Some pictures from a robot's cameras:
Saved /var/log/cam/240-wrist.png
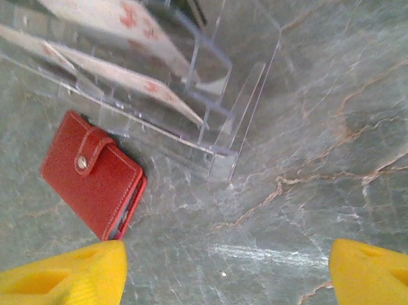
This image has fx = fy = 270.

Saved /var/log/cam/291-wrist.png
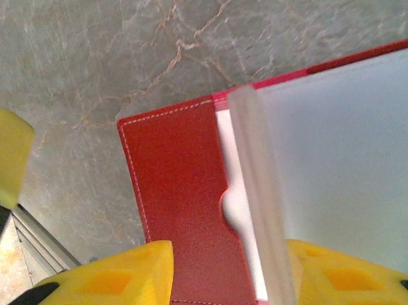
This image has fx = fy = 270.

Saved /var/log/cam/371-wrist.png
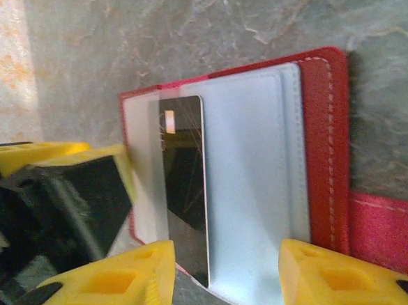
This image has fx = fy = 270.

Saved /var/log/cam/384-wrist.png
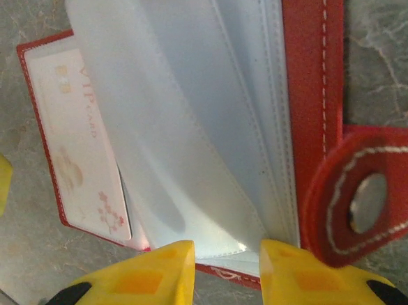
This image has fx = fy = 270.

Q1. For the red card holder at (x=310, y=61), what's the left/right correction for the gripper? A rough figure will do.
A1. 21 mm right

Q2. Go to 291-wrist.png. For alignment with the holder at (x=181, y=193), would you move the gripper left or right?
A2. Left

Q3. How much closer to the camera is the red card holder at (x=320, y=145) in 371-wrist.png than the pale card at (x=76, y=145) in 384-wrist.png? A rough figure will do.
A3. 47 mm

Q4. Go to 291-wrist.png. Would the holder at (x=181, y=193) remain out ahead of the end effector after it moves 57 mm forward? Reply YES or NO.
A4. NO

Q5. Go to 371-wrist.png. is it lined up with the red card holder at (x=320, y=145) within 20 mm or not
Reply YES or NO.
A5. NO

